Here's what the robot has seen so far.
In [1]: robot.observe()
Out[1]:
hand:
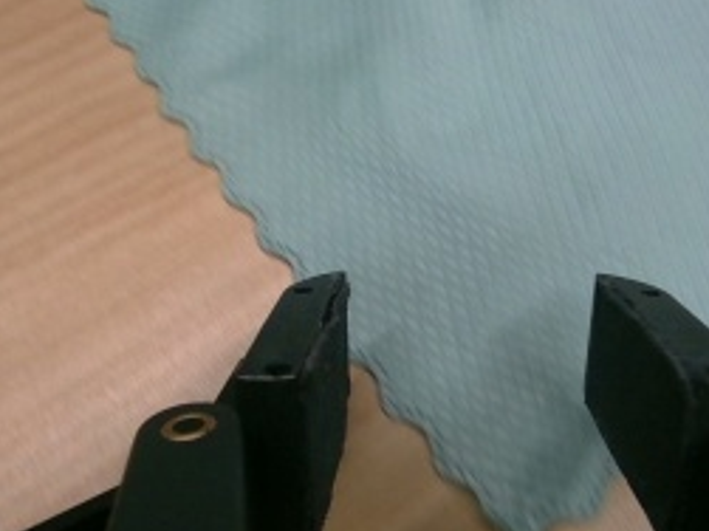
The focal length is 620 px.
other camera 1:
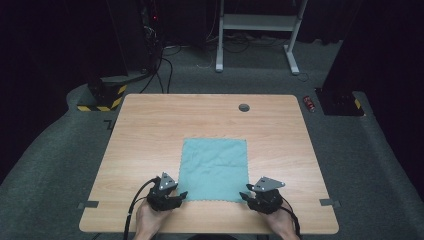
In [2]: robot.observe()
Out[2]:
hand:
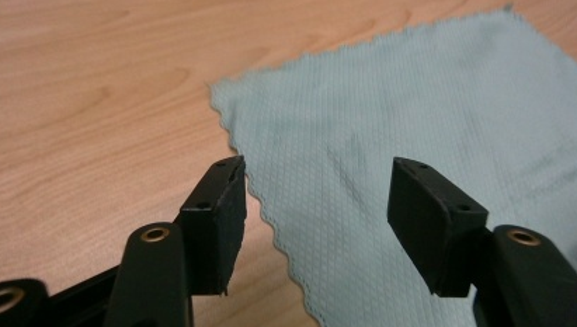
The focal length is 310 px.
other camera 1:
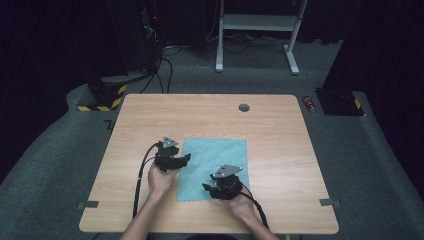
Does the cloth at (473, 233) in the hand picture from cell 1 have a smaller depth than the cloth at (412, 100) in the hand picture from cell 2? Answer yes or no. Yes.
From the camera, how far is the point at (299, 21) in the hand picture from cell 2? 205 mm.
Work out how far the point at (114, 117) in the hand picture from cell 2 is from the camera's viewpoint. 151 mm.
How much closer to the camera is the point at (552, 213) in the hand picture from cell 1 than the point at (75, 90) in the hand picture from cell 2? 28 mm.
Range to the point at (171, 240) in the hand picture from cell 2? 64 mm.
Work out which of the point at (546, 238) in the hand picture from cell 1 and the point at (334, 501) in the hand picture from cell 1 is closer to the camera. The point at (334, 501) in the hand picture from cell 1.
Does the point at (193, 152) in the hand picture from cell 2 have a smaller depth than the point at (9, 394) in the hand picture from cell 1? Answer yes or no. No.
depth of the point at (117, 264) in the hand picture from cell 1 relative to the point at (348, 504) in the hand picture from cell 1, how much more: 23 mm.
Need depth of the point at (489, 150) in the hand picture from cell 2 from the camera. 167 mm.
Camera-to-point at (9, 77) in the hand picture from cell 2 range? 155 mm.
